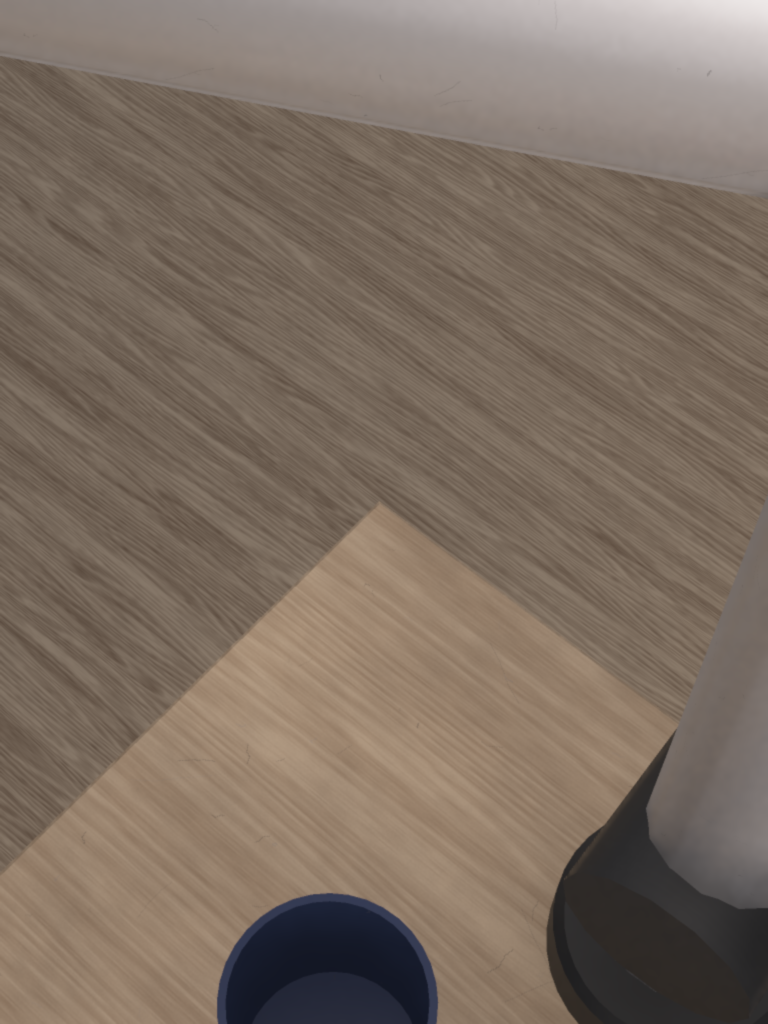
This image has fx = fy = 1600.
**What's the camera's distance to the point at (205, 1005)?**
0.64 m.

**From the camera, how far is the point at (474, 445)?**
1.86 m.

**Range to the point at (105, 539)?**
1.79 m.

